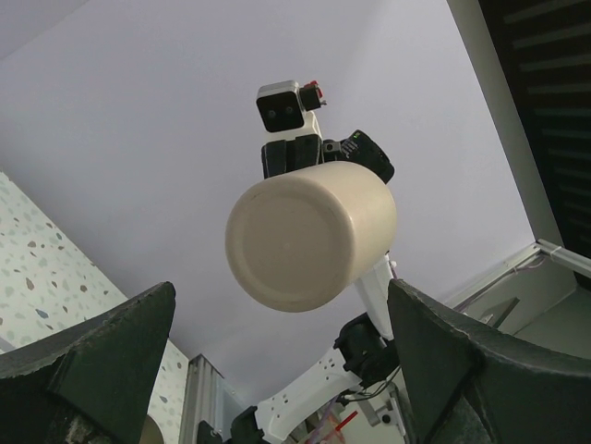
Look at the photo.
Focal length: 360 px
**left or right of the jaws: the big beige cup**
Right.

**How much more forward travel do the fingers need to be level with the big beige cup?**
2.0 centimeters.

